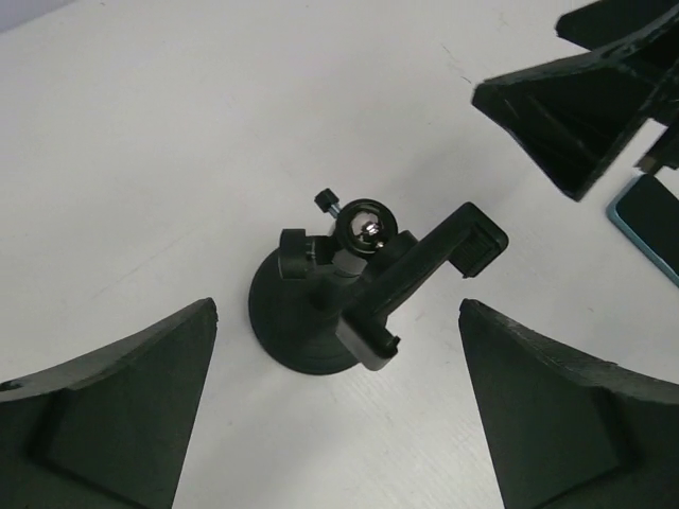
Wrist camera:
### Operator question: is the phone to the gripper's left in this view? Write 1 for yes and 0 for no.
0

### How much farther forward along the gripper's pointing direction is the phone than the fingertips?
About 211 mm.

